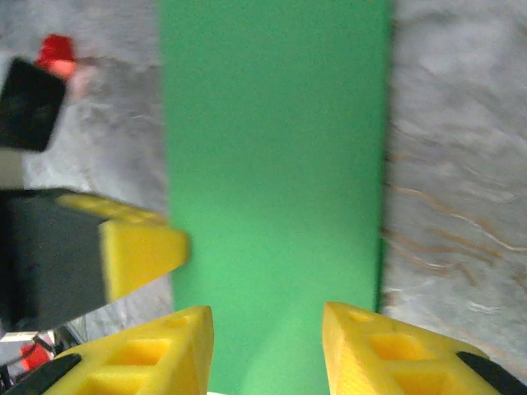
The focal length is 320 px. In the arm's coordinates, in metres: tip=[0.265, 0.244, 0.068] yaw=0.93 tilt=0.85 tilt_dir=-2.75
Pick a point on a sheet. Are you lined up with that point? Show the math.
Sheet: pixel (272, 148)
Where the gripper would land if lowered vertically: (354, 280)
Error right in the picture ≈ -0.032 m
Error up in the picture ≈ 0.055 m
Picture right, in the arm's axes = (cos(yaw), sin(yaw)) = (cos(0.93), sin(0.93)) = (0.598, 0.802)
Picture up, in the arm's axes = (-sin(yaw), cos(yaw)) = (-0.802, 0.598)
Move = error right × picture right + error up × picture up = -0.032 × (0.598, 0.802) + 0.055 × (-0.802, 0.598) = (-0.063, 0.007) m
Target = tip + move = (0.265, 0.244) + (-0.063, 0.007) = (0.202, 0.251) m
Length of the move = √((-0.063)² + 0.007²) = 0.063 m
Lined up (within 0.02 m)? 0.063 ≥ 0.02, so no
